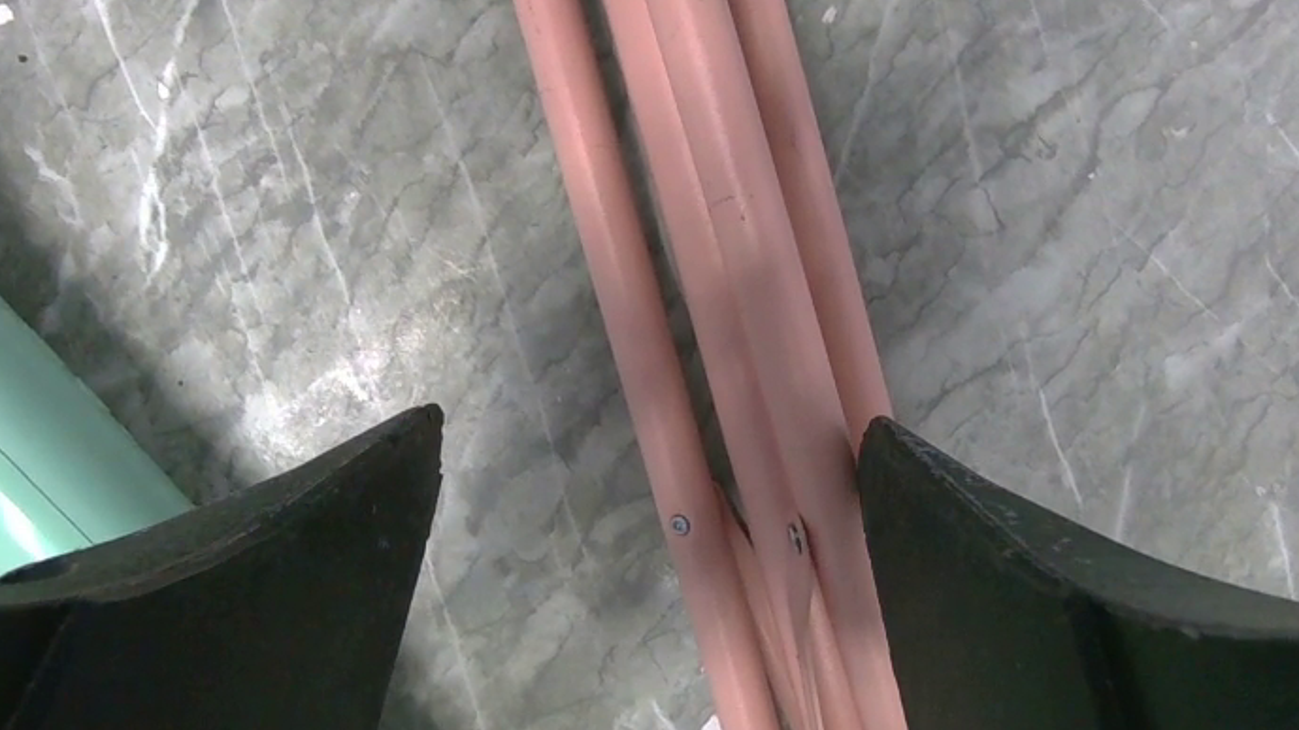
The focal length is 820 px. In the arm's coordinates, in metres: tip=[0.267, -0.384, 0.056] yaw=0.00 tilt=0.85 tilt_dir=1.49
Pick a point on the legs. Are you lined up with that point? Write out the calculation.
Legs: at (713, 251)
Spot straight below the gripper: (641, 408)
Error right in the picture ≈ 0.012 m
Error up in the picture ≈ 0.032 m
Picture right, in the arm's axes = (cos(yaw), sin(yaw)) = (cos(0.00), sin(0.00)) = (1.000, 0.000)
Picture up, in the arm's axes = (-sin(yaw), cos(yaw)) = (0.000, 1.000)
Move = error right × picture right + error up × picture up = 0.012 × (1.000, 0.000) + 0.032 × (0.000, 1.000) = (0.012, 0.032) m
Goal = tip + move = (0.267, -0.384) + (0.012, 0.032) = (0.279, -0.352) m
Distance to move = √(0.012² + 0.032²) = 0.034 m
Lined up (within 0.02 m)? 0.034 ≥ 0.02, so no
